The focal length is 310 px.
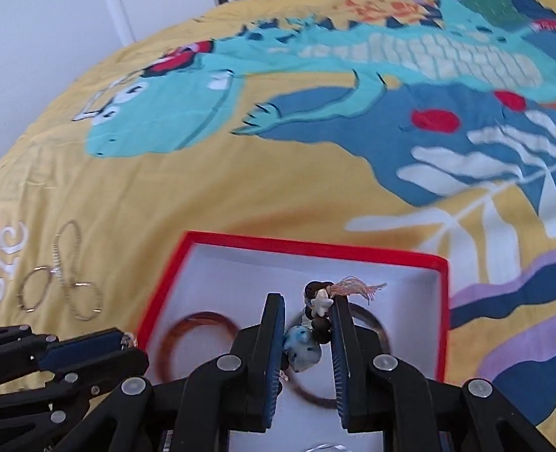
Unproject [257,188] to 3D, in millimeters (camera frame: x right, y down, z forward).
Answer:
(-20, -37, 305)

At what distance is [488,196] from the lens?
22.6 centimetres

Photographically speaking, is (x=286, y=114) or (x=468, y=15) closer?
(x=286, y=114)

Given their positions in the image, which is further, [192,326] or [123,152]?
[123,152]

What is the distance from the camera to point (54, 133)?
1.890ft

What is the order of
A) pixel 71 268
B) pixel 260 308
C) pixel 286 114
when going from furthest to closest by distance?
pixel 286 114, pixel 71 268, pixel 260 308

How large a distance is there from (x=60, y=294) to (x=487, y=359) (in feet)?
1.349

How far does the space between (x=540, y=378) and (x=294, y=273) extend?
0.208m

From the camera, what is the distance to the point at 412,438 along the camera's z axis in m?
0.048

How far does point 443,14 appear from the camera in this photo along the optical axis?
56.5 centimetres

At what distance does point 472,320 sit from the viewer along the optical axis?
0.184 meters

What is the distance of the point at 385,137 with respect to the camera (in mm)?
315

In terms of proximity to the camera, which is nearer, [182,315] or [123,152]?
[182,315]

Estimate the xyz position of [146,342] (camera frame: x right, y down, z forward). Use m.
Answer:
(-0.102, 0.088, 0.213)

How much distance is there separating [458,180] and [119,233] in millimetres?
355

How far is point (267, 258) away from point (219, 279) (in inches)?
1.84

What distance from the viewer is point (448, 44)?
443mm

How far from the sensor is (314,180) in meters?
0.293

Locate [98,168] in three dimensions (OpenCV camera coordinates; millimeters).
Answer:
(-273, -84, 410)

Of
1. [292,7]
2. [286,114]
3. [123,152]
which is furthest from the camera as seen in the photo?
[292,7]

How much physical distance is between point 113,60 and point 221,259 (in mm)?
1012

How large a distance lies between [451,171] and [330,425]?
9.79 inches

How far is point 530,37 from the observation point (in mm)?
396
